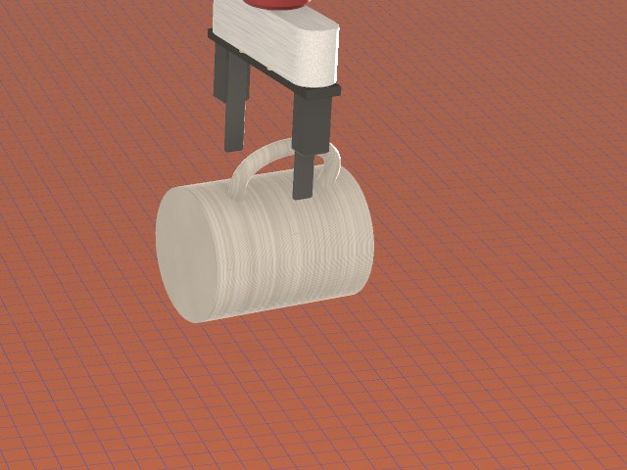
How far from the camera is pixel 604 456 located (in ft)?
11.782

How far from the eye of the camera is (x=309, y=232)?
1502 mm

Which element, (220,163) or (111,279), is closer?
(111,279)

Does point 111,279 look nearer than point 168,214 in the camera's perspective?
No

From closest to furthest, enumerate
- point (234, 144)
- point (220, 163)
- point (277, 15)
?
point (277, 15) → point (234, 144) → point (220, 163)

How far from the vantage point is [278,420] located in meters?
3.654

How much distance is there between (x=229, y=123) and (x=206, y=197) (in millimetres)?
69

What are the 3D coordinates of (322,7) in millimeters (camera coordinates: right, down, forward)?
(20, -490, 5541)

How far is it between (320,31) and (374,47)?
387.6cm

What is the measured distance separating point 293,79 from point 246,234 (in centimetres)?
9.9

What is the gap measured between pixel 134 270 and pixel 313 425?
0.611 m

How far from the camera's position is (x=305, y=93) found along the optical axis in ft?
4.719

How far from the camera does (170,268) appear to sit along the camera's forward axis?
152.9 cm

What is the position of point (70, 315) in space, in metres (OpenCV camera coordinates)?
(-0.374, 0.124, 3.963)

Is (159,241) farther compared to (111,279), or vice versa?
(111,279)

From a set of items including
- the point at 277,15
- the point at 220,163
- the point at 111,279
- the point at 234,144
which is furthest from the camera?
the point at 220,163

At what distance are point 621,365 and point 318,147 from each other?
2474 millimetres

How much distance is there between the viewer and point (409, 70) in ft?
16.942

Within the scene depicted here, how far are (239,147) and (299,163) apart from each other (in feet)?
0.286

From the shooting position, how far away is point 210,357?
151.24 inches

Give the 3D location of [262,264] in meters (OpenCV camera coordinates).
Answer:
(-0.030, 0.017, 1.488)

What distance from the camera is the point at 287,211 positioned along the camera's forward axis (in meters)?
1.500

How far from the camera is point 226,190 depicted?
4.917 ft
